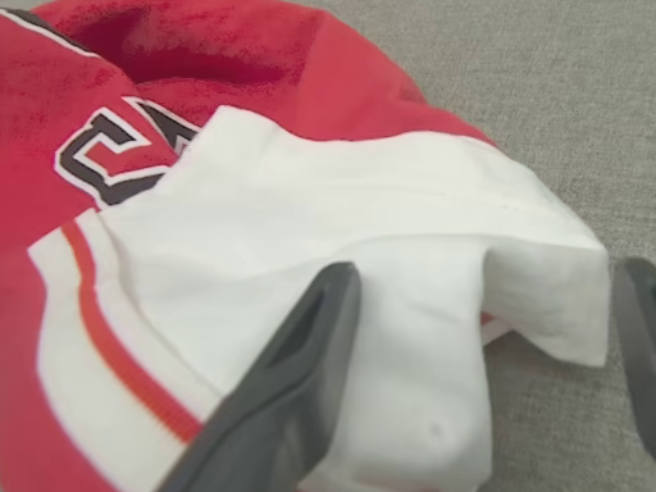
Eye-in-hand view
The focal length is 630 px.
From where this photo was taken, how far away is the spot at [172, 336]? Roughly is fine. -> 13cm
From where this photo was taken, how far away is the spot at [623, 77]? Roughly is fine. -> 18cm
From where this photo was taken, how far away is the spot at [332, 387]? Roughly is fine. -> 9cm
